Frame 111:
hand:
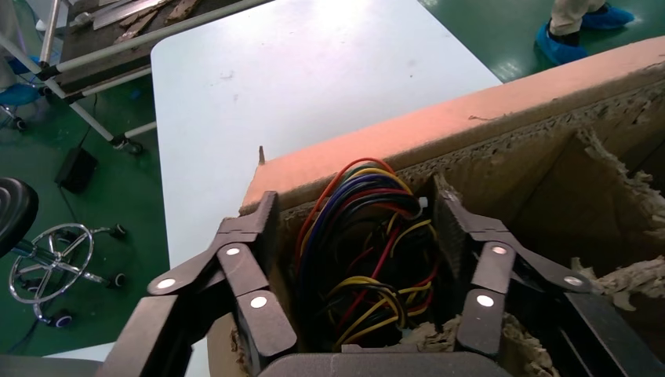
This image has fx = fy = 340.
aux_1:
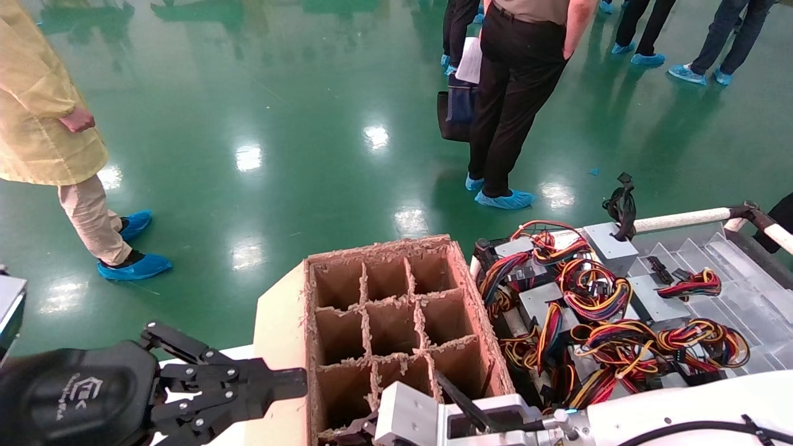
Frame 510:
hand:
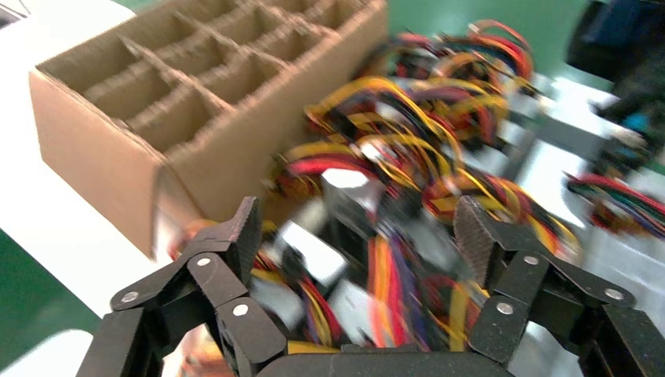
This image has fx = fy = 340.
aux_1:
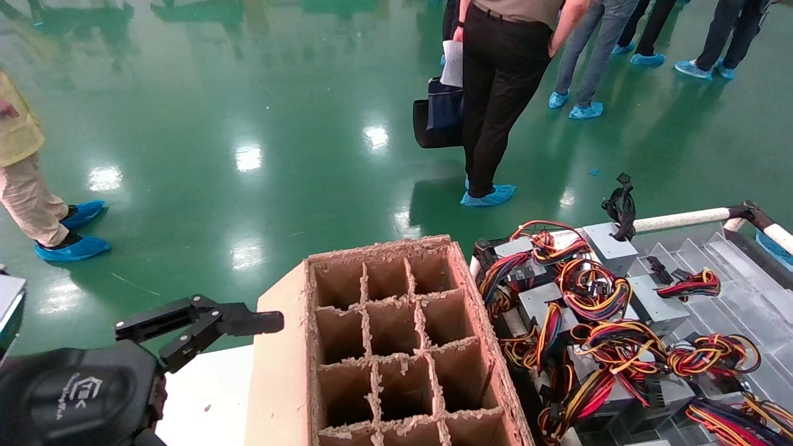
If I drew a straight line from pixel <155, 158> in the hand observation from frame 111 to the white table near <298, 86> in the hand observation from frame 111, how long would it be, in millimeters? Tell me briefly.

1332 millimetres

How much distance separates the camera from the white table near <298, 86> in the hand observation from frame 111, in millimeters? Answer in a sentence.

The depth is 641 millimetres.

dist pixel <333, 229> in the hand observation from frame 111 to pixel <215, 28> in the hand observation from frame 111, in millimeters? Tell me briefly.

~785 millimetres

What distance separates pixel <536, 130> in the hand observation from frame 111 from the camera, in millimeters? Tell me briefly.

188 millimetres.

